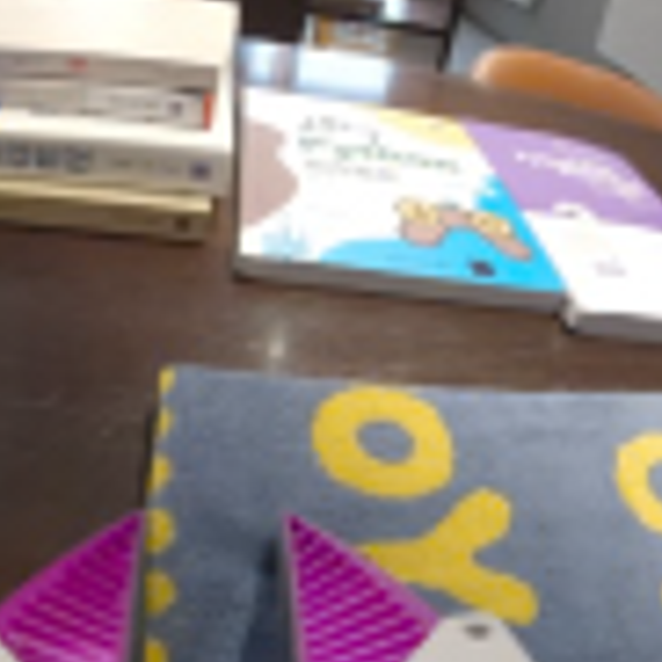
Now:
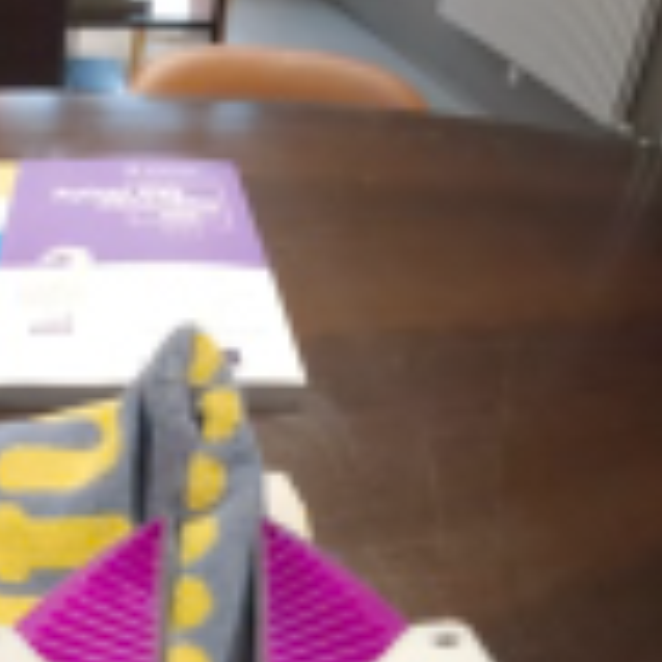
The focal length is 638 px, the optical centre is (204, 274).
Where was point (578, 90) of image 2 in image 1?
out of view
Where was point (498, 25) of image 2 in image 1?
[657, 68]
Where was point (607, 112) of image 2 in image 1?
out of view
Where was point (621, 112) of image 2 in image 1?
out of view
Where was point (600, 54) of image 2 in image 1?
out of view
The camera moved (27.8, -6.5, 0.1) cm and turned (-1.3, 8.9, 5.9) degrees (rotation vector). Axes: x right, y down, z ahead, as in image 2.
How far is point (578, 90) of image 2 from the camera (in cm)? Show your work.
Match in image 1: out of view, so can't triangulate
Estimated depth ≈ 216.2 cm
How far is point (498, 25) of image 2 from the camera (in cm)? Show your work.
Match in image 1: (657, 68)
Lens distortion: too large to triangulate
Estimated depth ≈ 262.1 cm
